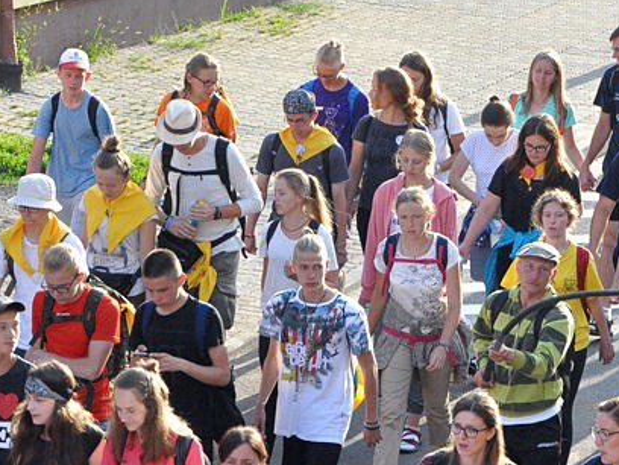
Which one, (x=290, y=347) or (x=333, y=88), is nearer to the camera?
(x=290, y=347)

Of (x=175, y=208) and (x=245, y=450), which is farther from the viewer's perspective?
(x=175, y=208)

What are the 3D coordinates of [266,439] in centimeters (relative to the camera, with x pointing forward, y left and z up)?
(1974, 24, -113)

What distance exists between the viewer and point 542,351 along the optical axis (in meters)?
17.2

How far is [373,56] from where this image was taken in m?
37.3

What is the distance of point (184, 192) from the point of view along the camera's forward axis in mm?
21320

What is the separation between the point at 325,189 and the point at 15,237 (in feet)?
12.9

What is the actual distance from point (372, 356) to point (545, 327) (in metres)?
1.12

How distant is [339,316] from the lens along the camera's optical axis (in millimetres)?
17707

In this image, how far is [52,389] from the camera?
15.0m

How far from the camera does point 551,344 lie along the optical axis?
1722 centimetres

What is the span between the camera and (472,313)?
24885 millimetres

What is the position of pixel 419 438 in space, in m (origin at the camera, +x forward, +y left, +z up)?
(21.50, -0.65, -1.22)

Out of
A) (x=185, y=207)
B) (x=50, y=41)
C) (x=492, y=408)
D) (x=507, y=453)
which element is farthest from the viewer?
(x=50, y=41)

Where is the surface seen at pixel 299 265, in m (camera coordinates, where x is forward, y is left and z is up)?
(17.69, 0.05, -0.16)

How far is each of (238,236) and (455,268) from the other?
2410mm

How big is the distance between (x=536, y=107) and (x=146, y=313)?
6.57 metres

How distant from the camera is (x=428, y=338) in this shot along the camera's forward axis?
19.7 metres

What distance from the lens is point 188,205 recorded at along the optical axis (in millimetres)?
21278

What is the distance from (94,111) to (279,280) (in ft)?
11.1

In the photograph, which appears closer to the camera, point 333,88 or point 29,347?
point 29,347

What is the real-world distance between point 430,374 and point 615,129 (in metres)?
5.44

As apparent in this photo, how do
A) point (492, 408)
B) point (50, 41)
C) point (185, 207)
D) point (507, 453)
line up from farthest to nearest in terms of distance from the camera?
1. point (50, 41)
2. point (185, 207)
3. point (507, 453)
4. point (492, 408)
